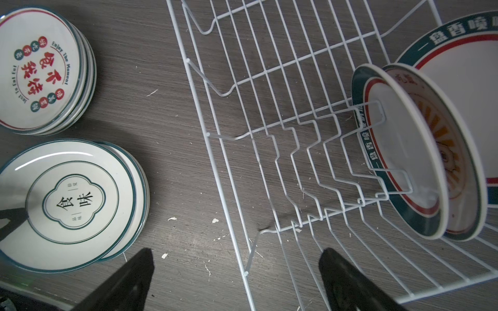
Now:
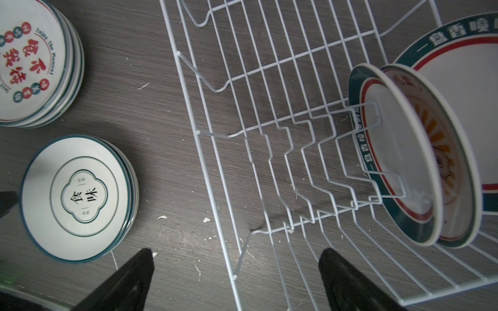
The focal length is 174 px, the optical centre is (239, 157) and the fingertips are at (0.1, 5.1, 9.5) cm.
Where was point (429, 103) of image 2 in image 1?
[432, 100]
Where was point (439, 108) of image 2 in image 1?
[442, 105]
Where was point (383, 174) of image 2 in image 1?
[389, 171]
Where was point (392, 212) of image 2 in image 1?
[399, 208]
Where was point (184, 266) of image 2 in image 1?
[194, 266]
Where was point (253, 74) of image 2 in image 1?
[257, 78]
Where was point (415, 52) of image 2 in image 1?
[416, 51]
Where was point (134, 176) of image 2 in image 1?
[145, 179]
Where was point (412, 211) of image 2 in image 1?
[419, 206]
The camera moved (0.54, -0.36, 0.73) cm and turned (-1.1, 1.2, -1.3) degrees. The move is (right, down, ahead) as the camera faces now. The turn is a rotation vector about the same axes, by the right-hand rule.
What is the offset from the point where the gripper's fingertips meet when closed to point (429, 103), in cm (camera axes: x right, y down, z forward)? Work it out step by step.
Match in image 1: (432, 100)
Lens distortion: small
Without the rotation = (432, 100) rotated by (1.1, -1.2, 1.3) degrees = (426, 102)
Shift in x = 426 - 429 = -3 px, too small to triangulate
Depth by eye: about 13.3 cm
Right of the camera: about 14.6 cm
Down from the camera: about -3.8 cm
From the fingertips = (right, down, depth) - fingertips = (14.6, -3.8, 13.3) - (0.1, 5.1, 9.5) = (14.5, -8.9, 3.8) cm
Would closing now pinch that exact spot? no
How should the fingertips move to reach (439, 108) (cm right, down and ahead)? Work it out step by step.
Match in image 1: (442, 105)
Lens distortion: small
Without the rotation = (442, 105) rotated by (1.1, -1.2, 1.3) degrees = (436, 107)
Shift in x = 436 - 439 = -3 px, too small to triangulate
Depth by eye: about 12.7 cm
Right of the camera: about 14.6 cm
Down from the camera: about -3.3 cm
From the fingertips = (right, down, depth) - fingertips = (14.6, -3.3, 12.7) - (0.1, 5.1, 9.5) = (14.5, -8.4, 3.2) cm
Would closing now pinch that exact spot? no
